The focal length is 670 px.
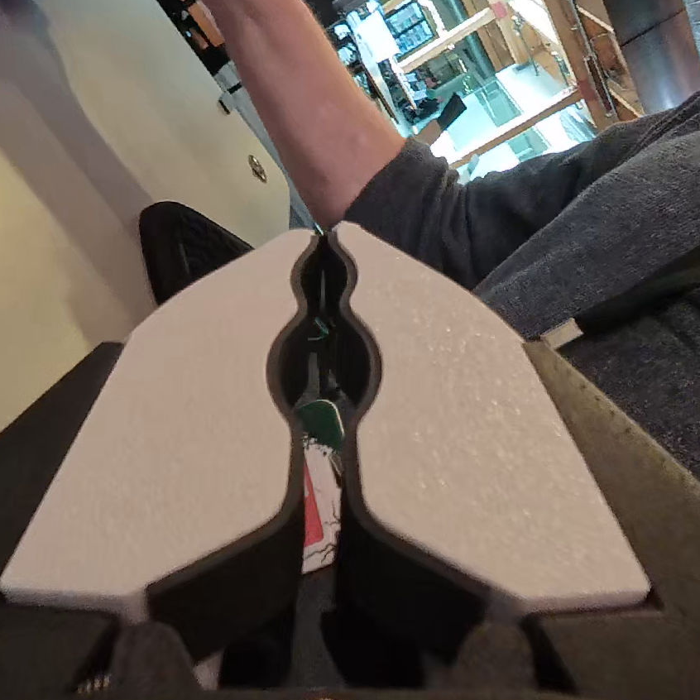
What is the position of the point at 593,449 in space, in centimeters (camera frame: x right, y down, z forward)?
(2.8, 1.1, 8.1)

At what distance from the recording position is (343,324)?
10.0cm

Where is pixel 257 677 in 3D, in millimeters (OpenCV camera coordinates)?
(-38, 131, 285)

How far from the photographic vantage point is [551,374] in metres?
0.09

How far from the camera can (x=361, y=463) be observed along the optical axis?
0.08 m

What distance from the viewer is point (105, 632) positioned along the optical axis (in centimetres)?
6.2

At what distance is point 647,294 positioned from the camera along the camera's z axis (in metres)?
0.31

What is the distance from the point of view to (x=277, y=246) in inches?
4.50

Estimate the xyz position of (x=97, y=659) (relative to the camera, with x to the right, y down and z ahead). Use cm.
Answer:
(-2.2, 2.7, 6.1)

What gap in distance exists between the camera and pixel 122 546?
6.9 cm

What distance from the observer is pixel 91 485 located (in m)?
0.07

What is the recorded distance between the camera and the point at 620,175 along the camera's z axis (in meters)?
0.38
